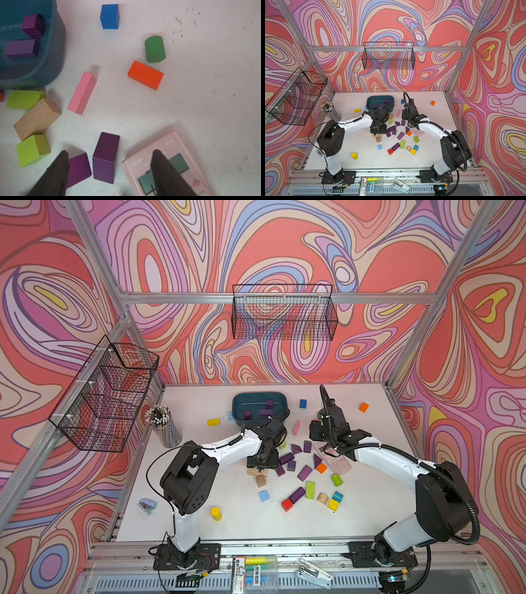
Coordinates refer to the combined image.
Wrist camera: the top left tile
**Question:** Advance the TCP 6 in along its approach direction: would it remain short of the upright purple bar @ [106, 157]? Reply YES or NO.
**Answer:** NO

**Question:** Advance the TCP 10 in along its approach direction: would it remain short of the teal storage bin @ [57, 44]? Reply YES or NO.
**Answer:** NO

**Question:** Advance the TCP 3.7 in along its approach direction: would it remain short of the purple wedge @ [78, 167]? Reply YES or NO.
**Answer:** NO

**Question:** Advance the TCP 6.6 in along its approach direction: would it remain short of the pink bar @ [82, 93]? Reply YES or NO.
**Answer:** NO

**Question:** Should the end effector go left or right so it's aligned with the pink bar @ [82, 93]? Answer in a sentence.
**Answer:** To center on the pink bar @ [82, 93], the arm must translate left.

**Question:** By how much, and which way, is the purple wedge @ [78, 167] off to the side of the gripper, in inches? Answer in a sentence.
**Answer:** For the fingers to line up with the purple wedge @ [78, 167], the hand should shift 1.7 in to the left.

